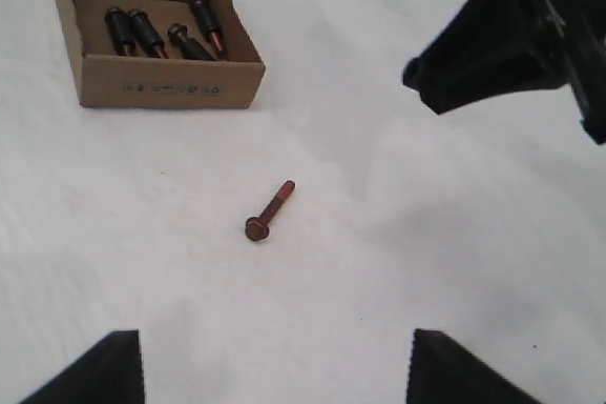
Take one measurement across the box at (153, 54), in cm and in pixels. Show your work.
Real span ~ 15.3 cm
Opposite edges: (68, 54), (258, 54)
Span in the image = 258 - 68 = 190 px
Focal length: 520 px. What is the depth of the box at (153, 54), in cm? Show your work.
Distance from the camera = focal length * real span / span in the image = 520 * 15.3 / 190 = 41.9 cm
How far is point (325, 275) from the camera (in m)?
0.405
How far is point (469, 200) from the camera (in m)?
0.510
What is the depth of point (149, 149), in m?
0.411
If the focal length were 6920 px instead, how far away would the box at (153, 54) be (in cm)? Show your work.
Distance from the camera = focal length * real span / span in the image = 6920 * 15.3 / 190 = 557.2 cm
